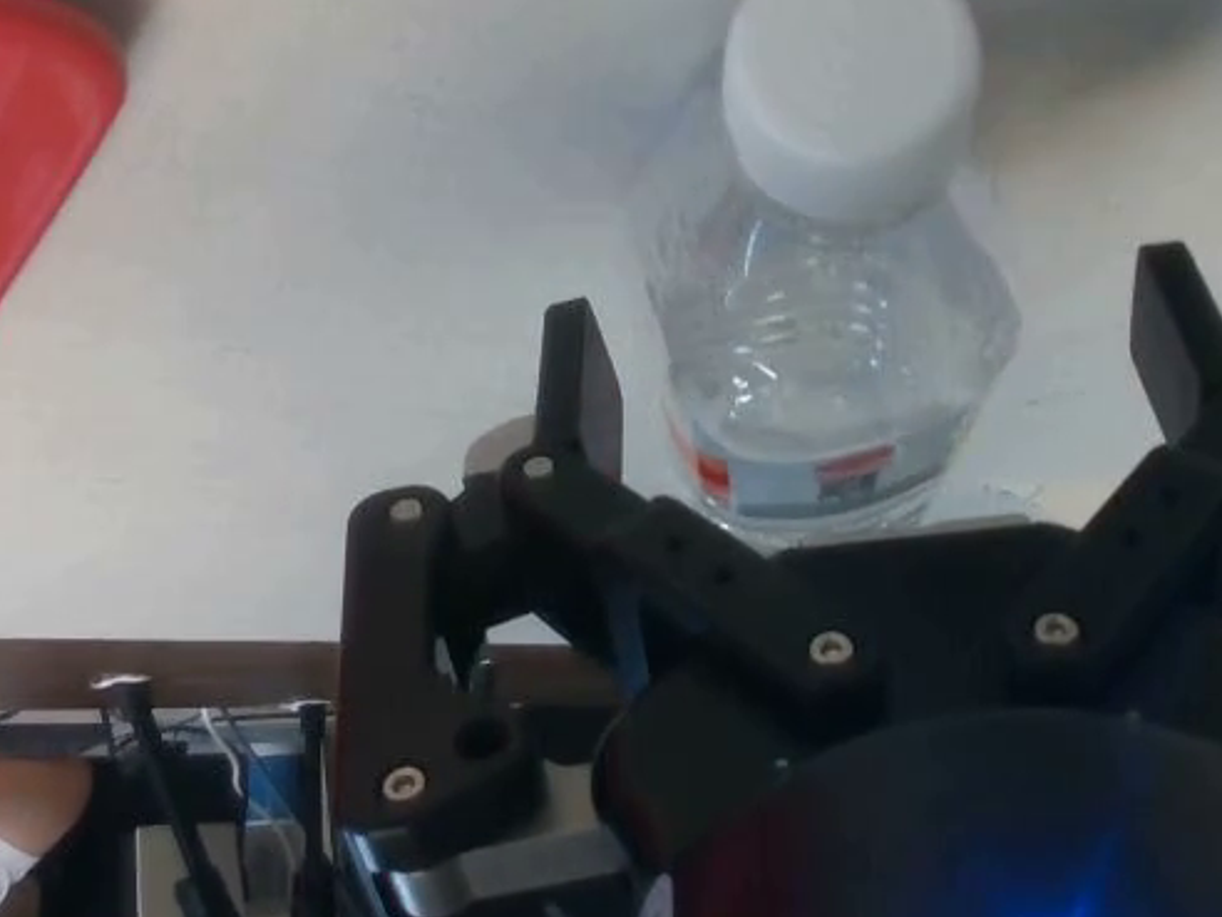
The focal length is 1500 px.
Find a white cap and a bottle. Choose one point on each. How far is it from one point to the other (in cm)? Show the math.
White cap: at (850, 78), depth ~ 18.5 cm
Bottle: at (840, 324), depth ~ 22.3 cm
Difference across the image ~ 2.5 cm
Depth difference = 22.3 - 18.5 = 3.8 cm
Total distance = sqrt(difference across the image**2 + depth difference**2) = sqrt(2.5**2 + 3.8**2) = 4.5 cm
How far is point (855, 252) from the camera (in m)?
0.21
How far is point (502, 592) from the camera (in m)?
0.18
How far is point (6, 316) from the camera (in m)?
0.33
